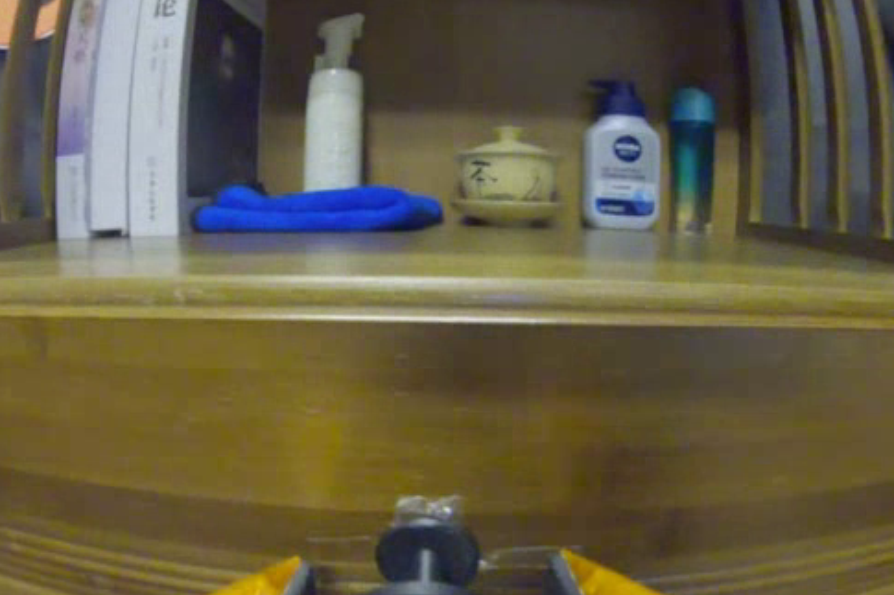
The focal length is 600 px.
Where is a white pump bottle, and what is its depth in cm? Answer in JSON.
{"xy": [334, 113], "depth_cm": 41.1}
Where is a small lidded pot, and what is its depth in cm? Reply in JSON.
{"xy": [507, 172], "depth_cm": 40.0}
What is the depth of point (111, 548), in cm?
14.9
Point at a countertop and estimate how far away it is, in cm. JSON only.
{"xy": [443, 279], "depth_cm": 14.4}
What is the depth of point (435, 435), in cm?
13.9
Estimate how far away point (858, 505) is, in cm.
14.4
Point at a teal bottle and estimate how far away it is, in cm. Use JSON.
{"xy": [692, 155], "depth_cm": 44.4}
